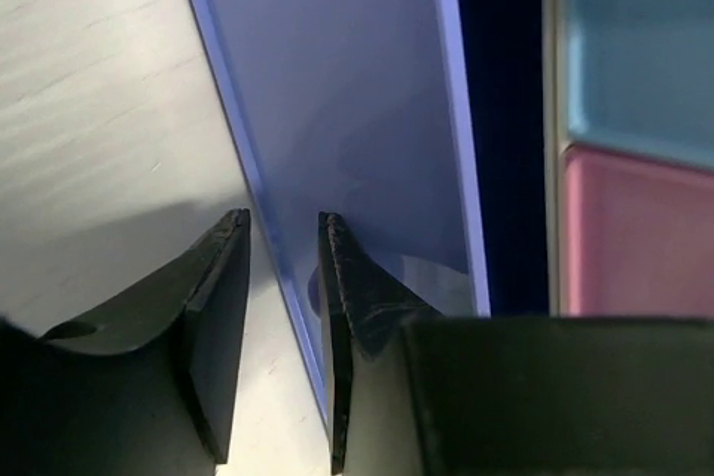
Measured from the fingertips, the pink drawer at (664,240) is 0.084 meters away.
